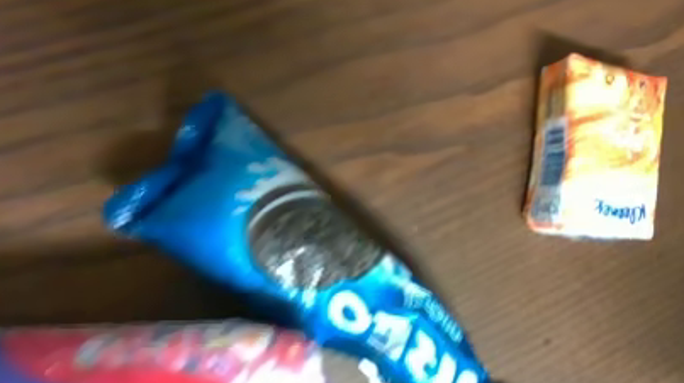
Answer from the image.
how wide would u say the orange box located at (591, 194) is
~52 mm

Which is nearer to us in this shot, the packet located at (229, 207) or the orange box located at (591, 194)?
the packet

